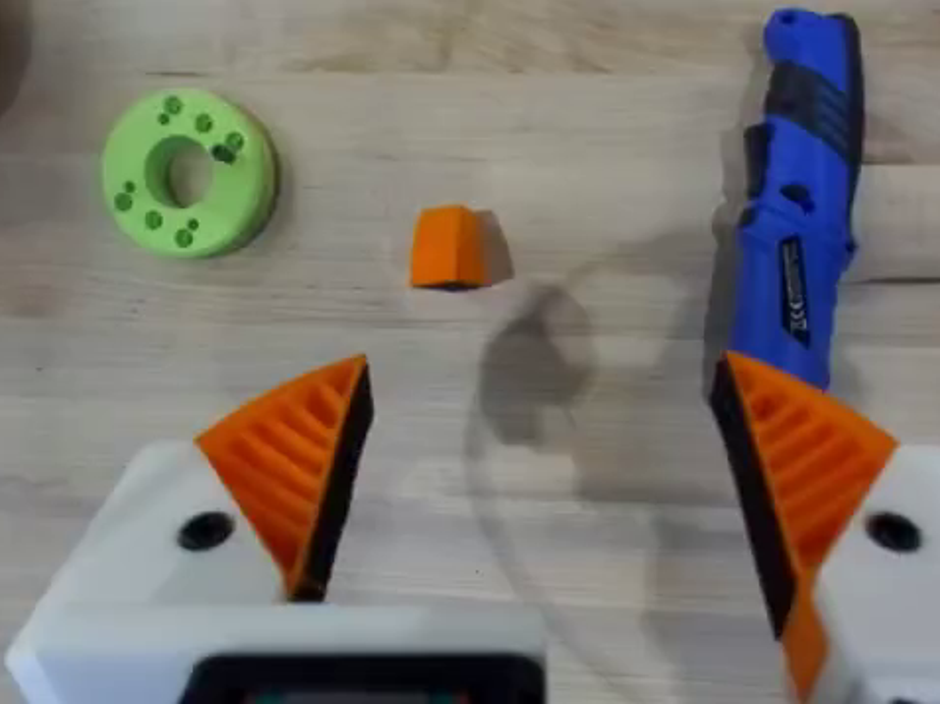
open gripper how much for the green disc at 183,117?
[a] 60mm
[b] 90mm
b

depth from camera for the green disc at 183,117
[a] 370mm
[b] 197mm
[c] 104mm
a

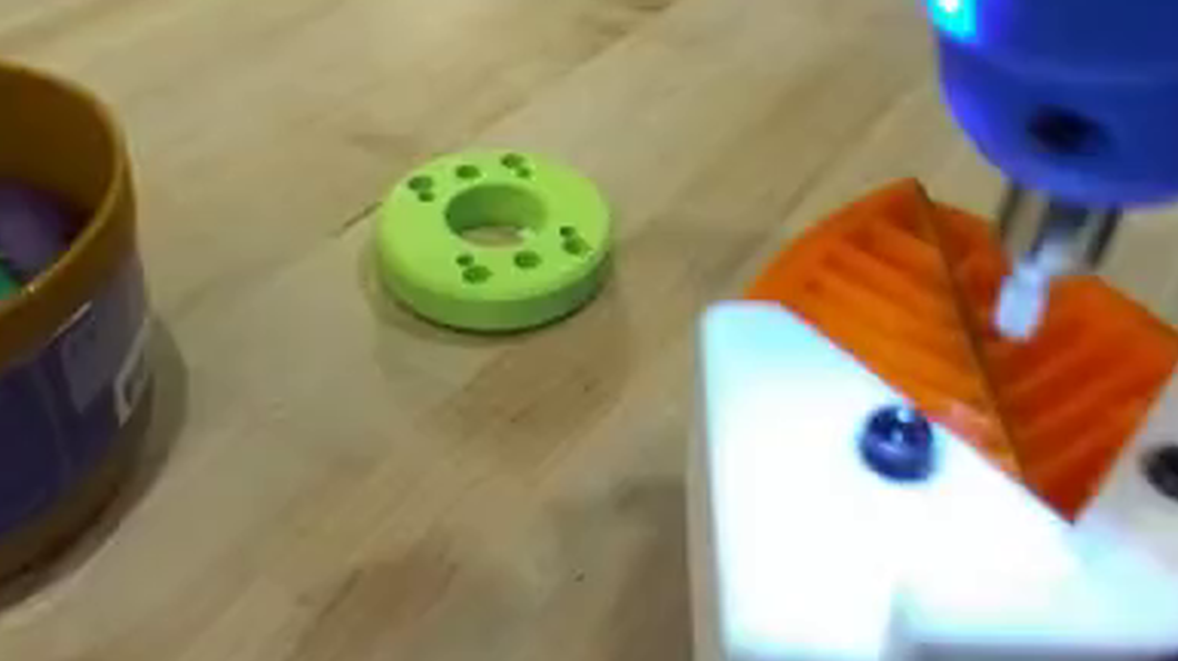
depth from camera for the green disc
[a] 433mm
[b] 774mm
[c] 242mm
a

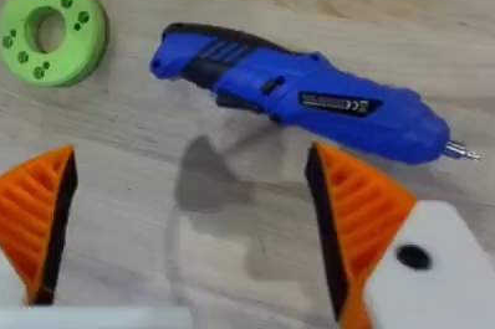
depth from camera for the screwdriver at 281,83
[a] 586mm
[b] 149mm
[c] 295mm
c

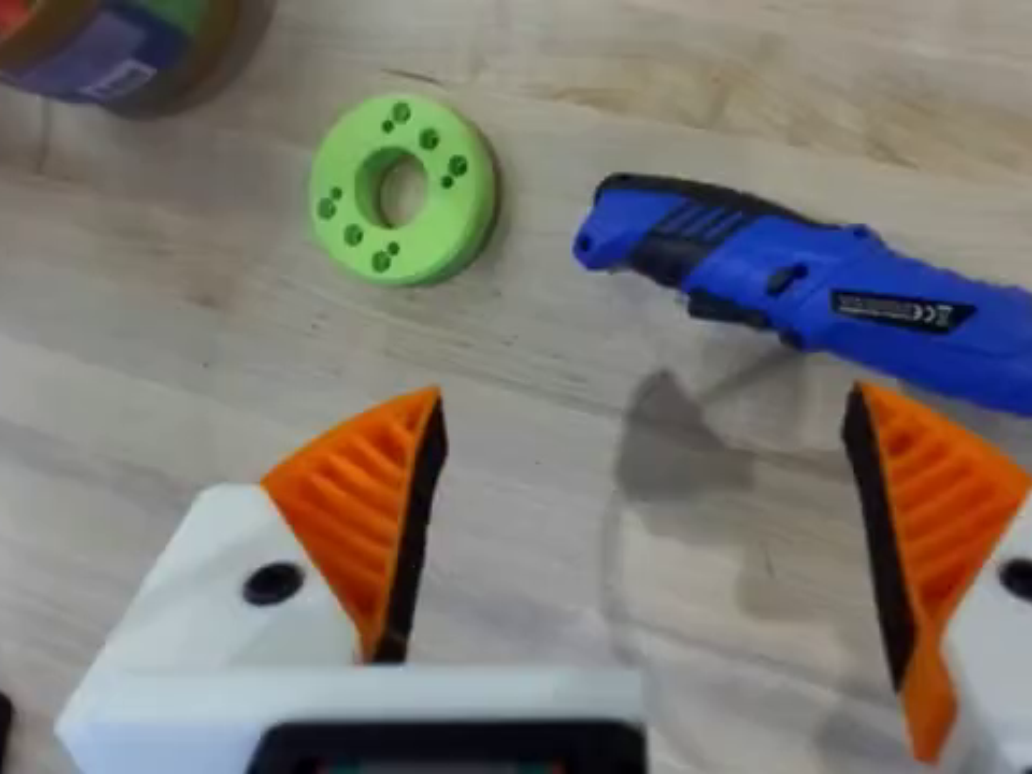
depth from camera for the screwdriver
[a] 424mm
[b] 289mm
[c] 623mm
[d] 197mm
b

